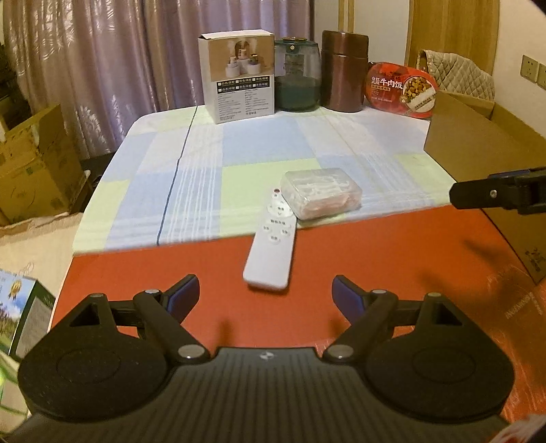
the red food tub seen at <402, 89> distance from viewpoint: 52cm
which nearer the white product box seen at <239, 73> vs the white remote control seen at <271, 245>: The white remote control
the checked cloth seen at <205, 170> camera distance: 37cm
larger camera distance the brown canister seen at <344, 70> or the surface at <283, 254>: The brown canister seen at <344, 70>
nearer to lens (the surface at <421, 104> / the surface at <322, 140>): The surface at <322, 140>
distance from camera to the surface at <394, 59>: 62cm
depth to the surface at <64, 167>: 79cm
